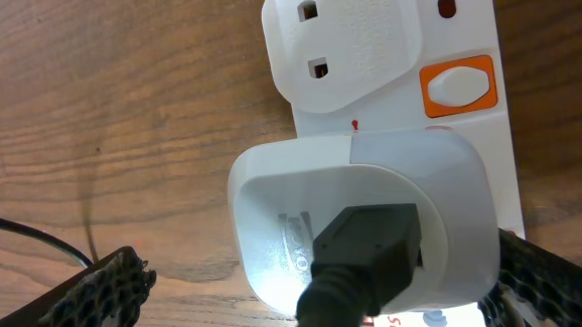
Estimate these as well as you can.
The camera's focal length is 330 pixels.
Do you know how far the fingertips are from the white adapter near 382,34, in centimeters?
It's 7.2 centimeters.
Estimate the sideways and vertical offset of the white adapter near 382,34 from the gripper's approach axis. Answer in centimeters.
It's 2.6 centimeters right and 6.1 centimeters up.
